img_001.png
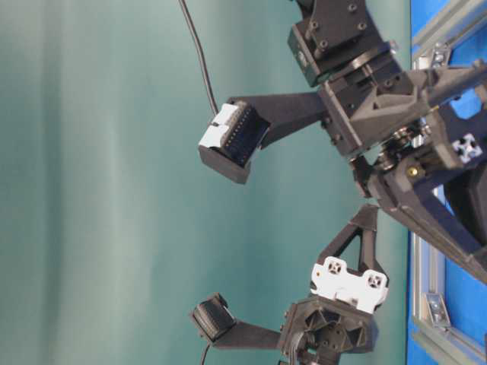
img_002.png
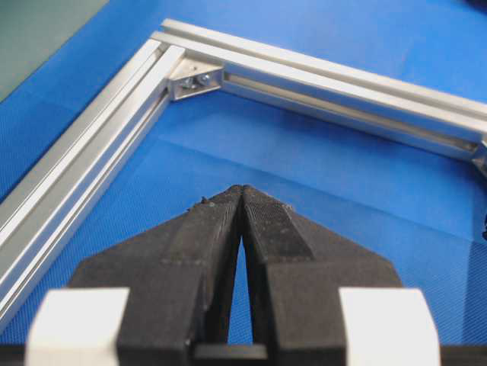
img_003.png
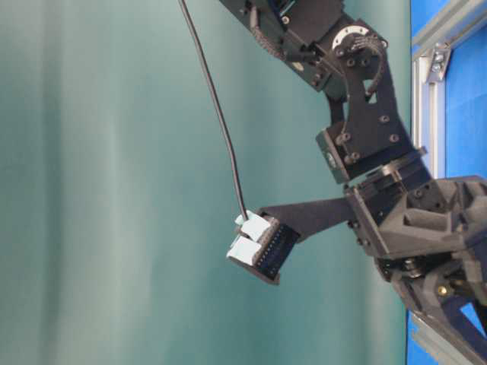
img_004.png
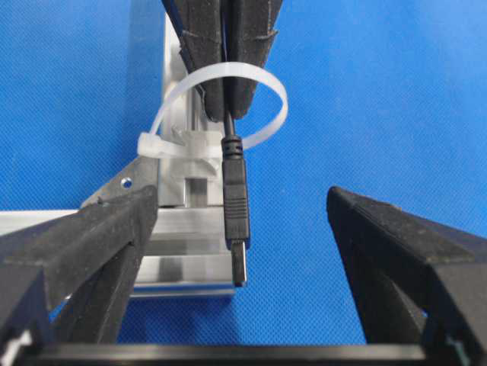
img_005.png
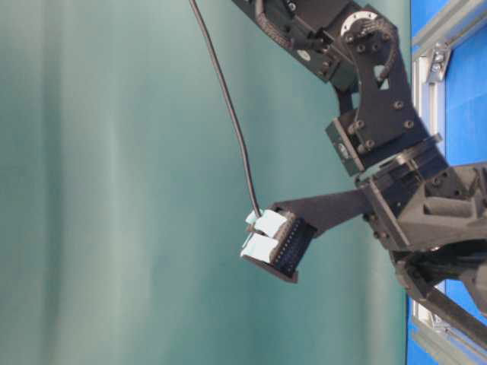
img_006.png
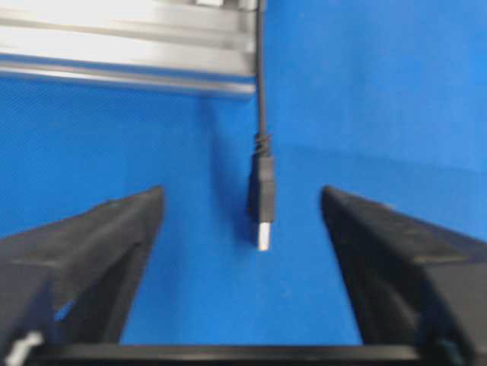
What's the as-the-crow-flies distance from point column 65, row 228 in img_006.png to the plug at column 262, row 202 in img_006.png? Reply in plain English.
Approximately 98 millimetres.
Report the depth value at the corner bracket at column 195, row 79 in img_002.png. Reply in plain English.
Somewhere near 367 millimetres.
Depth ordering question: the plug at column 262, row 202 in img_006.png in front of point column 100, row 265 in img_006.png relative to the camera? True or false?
false
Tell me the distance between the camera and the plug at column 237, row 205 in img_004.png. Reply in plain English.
Depth: 139 millimetres.
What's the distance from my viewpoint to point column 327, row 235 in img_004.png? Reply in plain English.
About 207 millimetres from the camera.
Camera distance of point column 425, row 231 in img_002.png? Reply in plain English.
It's 293 millimetres away.
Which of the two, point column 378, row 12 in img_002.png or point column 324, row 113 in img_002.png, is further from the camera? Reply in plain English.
That's point column 378, row 12 in img_002.png.
